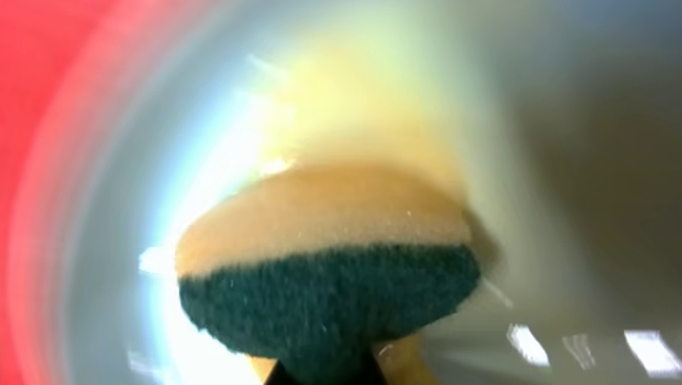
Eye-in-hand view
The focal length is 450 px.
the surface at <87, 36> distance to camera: 7.8 cm
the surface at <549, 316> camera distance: 9.8 cm
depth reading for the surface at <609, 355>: 10.1 cm
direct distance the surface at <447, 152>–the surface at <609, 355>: 6.2 cm
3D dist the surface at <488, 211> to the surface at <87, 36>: 8.2 cm
